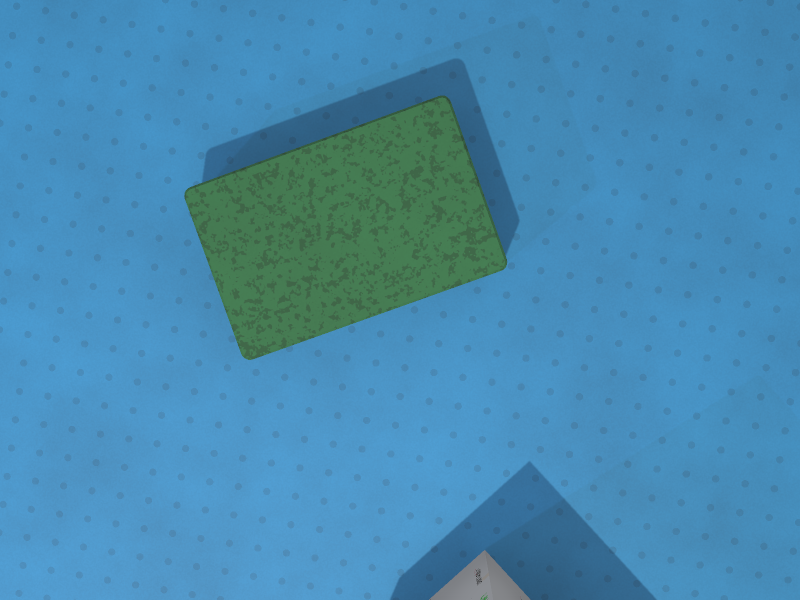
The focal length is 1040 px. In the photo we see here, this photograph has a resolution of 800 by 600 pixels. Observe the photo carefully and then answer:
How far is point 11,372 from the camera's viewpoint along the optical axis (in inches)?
17.38

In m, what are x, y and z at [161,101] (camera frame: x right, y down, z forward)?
(-0.100, -0.083, 0.434)

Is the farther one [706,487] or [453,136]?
[706,487]

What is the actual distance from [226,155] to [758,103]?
0.22 meters

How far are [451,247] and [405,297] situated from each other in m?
0.03

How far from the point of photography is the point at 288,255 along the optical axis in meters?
0.41

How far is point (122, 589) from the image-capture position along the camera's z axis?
44.4 cm

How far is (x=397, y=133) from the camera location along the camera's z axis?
0.40 meters

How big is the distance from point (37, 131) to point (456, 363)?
201 millimetres

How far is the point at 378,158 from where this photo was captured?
15.93 inches

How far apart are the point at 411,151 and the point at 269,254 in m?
0.07

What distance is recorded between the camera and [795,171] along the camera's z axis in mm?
427

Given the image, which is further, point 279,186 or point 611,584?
point 611,584

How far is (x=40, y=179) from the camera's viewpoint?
437 mm

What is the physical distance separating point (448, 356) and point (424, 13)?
14.2 cm

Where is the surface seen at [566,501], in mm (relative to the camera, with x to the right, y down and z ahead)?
(70, 84, 436)

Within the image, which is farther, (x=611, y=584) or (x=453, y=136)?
(x=611, y=584)

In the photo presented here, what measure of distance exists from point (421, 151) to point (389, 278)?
51mm

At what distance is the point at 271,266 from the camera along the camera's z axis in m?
0.41

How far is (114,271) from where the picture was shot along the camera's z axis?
17.25 inches

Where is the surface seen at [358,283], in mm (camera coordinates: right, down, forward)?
(-16, -6, 407)
